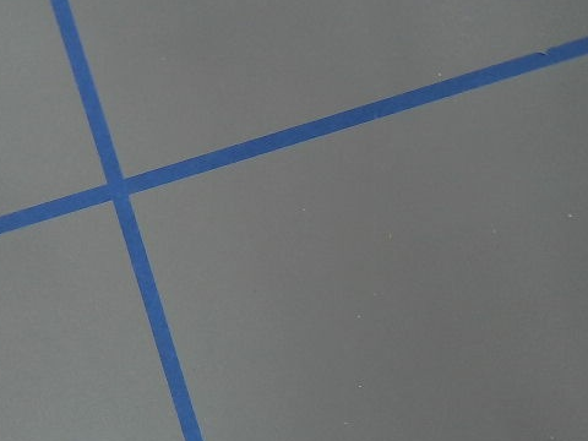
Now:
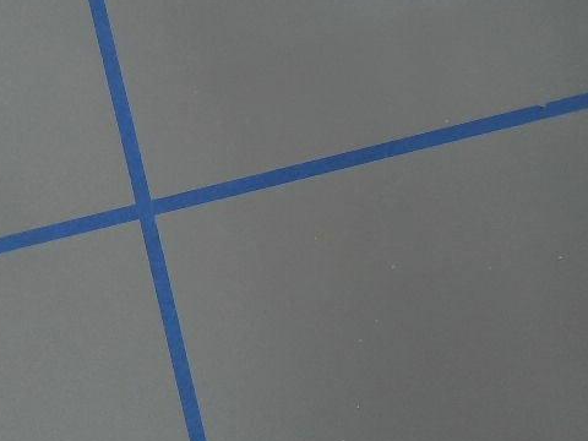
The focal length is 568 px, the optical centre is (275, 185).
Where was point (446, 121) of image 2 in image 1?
[439, 75]
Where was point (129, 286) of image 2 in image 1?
[106, 272]
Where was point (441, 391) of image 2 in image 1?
[447, 364]
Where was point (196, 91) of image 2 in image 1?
[165, 57]
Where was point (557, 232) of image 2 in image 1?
[565, 188]
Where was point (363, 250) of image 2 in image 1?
[356, 220]
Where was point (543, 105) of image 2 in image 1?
[544, 52]
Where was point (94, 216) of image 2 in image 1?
[64, 199]
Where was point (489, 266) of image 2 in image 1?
[492, 229]
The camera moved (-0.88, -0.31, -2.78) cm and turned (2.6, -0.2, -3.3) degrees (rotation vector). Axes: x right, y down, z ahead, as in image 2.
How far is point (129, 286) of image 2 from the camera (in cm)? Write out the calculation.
Match in image 1: (106, 272)
Lens distortion: small
Corrected for the turn = (106, 272) rotated by (-2.6, 0.2, 3.3) degrees = (101, 289)
Parallax in x = 101 - 129 = -28 px
Pixels from centre = 101 - 275 = -174 px
Depth = (focal length · move right - pixels from centre · move ahead) / parallax = (568 · (-0.88) - (-174) · (-2.78)) / (-28) = (-499.84 - 483.72) / (-28) = -983.56 / (-28) = 35.1 cm
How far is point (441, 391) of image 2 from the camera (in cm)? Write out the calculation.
Match in image 1: (447, 364)
Lens distortion: small
Corrected for the turn = (447, 364) rotated by (-2.6, 0.2, 3.3) degrees = (440, 403)
Parallax in y = 403 - 391 = 12 px
Pixels from centre = 403 - 185 = 218 px
Depth = (focal length · move down - pixels from centre · move ahead) / parallax = (568 · (-0.31) - 218 · (-2.78)) / 12 = (-176.08 - (-606.04)) / 12 = 429.96 / 12 = 35.8 cm
